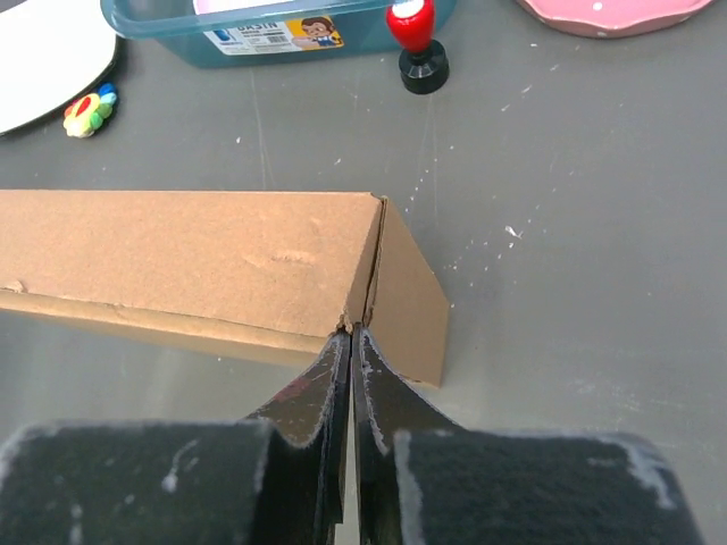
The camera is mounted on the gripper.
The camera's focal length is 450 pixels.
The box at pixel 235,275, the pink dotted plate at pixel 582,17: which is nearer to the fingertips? box
